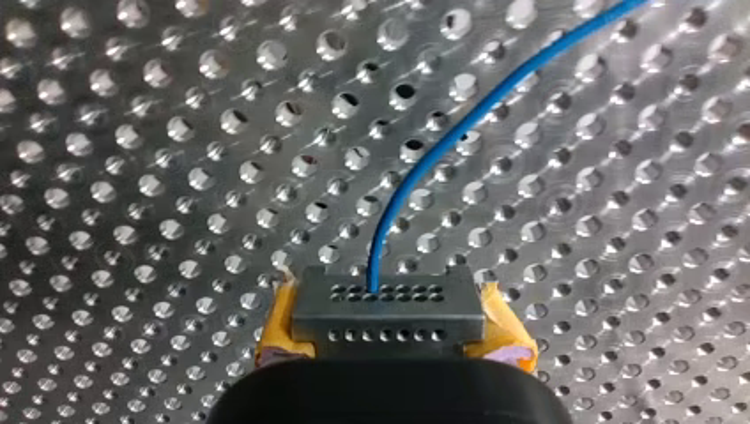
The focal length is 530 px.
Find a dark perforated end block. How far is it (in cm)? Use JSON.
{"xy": [413, 322], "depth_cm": 11.2}
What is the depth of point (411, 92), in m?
0.179
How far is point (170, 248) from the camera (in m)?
0.219
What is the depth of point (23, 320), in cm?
24.6
